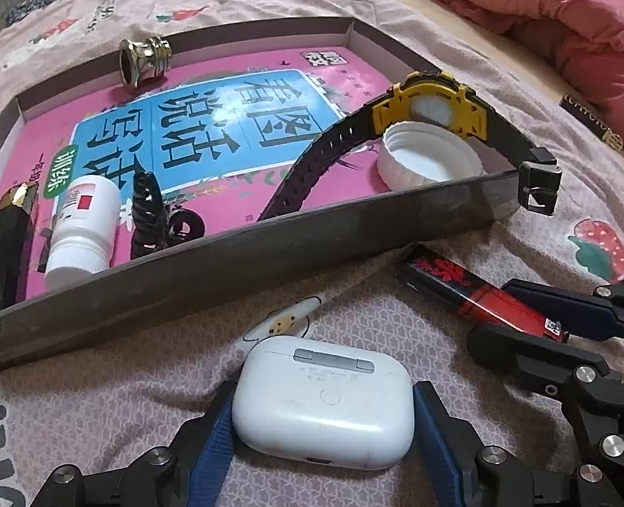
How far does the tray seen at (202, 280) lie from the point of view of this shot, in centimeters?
Close to 10.8 cm.
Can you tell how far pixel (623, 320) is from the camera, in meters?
Close to 0.089 m.
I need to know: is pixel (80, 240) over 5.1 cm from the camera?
Yes.
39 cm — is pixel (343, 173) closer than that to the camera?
Yes.
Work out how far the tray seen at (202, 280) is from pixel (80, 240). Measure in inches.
Around 1.9 in.
